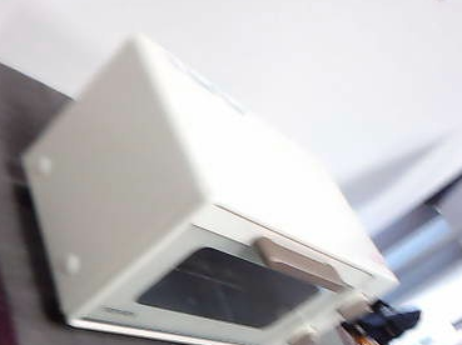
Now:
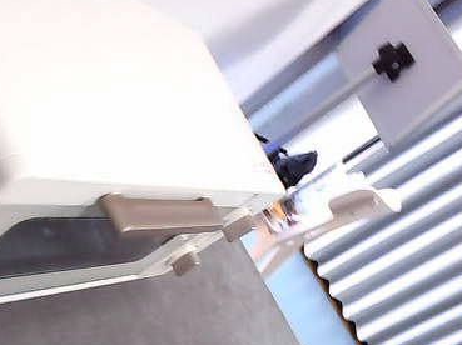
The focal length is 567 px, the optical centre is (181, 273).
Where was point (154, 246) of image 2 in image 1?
[277, 317]
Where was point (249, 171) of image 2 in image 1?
[366, 257]
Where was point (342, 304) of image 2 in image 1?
out of view
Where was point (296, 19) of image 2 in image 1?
[400, 179]
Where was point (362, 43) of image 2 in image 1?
out of view
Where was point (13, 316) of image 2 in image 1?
out of view
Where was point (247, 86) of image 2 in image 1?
hidden
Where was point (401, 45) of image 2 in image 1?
out of view
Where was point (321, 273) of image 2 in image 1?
out of view
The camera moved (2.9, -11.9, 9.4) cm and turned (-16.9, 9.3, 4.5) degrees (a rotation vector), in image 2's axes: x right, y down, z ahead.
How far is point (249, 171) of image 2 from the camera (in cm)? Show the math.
Match in image 1: (366, 257)
Lens distortion: small
Without the rotation = (366, 257) rotated by (16.9, -9.3, -4.5) degrees = (267, 76)
Disparity in y = 76 - 171 = -95 px
Pixels from centre = 76 - 273 = -197 px
Depth = (focal length * move down - pixels from centre * move ahead) / disparity = (567 * (-11.9) - (-197) * 9.4) / (-95) = (-6747.3 - (-1851.8)) / (-95) = -4895.5 / (-95) = 51.5 cm
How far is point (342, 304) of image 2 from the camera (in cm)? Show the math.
Match in image 1: out of view, so can't triangulate
Estimated depth ≈ 307.0 cm
